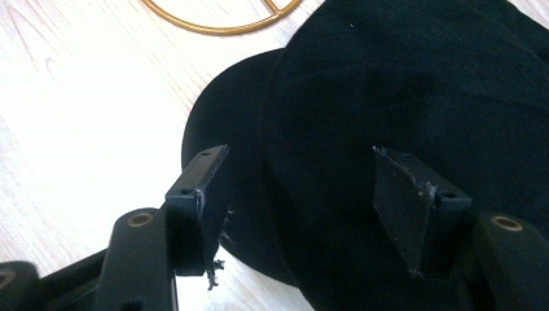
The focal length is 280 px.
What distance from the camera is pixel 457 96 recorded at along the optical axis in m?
0.134

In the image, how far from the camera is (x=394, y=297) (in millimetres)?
121

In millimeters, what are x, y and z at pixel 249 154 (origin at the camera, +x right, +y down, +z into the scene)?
(-17, 0, 192)

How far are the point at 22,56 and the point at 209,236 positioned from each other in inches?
9.08

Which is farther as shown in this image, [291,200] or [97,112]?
[97,112]

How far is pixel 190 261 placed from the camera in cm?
7.6

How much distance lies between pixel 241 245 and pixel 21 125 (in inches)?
7.06

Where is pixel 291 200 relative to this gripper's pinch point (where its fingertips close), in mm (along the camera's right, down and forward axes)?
(0, 15, 21)

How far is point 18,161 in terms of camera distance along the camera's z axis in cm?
19.6

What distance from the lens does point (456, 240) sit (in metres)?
0.071

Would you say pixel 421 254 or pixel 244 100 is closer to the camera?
pixel 421 254

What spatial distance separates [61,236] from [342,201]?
0.626 ft

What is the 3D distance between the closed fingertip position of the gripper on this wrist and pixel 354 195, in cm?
3.3

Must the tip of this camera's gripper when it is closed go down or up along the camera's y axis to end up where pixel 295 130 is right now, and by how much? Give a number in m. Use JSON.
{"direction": "up", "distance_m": 0.018}

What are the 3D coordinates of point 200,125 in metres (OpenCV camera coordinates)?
(-0.051, -0.021, 0.196)

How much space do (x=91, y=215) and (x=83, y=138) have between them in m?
0.056

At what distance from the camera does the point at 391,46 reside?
128mm

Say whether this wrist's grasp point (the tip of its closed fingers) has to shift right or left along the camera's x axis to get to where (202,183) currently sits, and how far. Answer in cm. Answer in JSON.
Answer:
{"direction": "left", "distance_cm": 2.9}

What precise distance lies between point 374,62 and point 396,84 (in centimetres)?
1.4

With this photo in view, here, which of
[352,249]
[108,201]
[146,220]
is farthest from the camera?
[108,201]

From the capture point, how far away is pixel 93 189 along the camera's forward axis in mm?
198

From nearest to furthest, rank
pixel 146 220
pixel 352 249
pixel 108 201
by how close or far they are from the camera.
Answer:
pixel 146 220 → pixel 352 249 → pixel 108 201

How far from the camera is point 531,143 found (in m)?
0.120

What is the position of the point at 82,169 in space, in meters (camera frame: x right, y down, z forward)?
(-0.136, 0.010, 0.199)

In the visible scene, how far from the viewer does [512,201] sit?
0.122 meters

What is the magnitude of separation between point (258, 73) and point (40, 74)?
0.161 metres

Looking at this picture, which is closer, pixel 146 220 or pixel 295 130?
pixel 146 220
